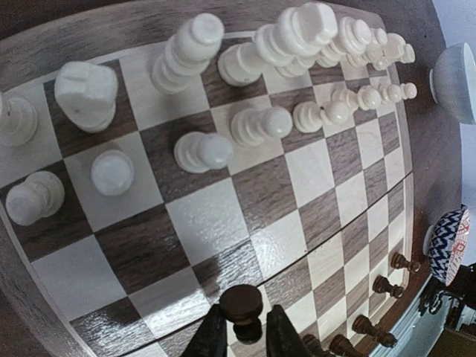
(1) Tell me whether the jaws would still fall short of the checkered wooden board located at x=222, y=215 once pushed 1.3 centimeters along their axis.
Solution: yes
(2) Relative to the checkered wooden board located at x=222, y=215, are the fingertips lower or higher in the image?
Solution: lower
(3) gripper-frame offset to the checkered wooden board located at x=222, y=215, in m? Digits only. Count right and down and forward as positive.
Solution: (-0.011, -0.031, 0.030)
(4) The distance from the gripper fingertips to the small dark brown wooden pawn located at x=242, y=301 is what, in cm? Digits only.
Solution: 1.3
